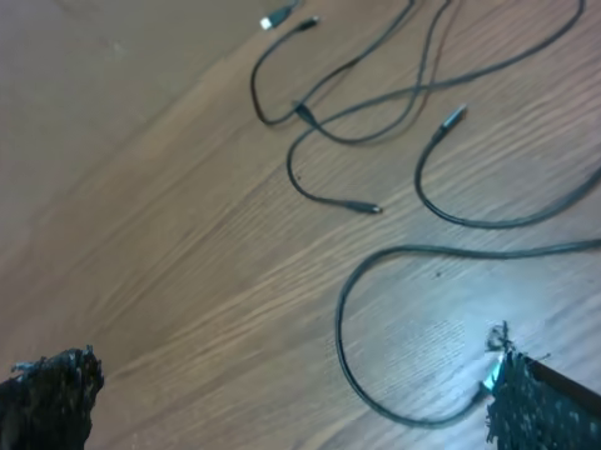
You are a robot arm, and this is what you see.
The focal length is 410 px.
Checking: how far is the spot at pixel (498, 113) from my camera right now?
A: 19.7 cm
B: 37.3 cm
B
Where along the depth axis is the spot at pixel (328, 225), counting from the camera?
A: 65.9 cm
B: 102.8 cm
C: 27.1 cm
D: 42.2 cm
D
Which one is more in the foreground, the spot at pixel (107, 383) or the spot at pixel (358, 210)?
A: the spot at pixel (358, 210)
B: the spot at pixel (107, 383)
A
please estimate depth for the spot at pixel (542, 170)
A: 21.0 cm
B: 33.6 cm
B
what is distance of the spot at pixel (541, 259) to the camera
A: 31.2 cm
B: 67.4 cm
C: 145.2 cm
A
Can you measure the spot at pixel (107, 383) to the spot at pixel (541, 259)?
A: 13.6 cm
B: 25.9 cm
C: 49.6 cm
C
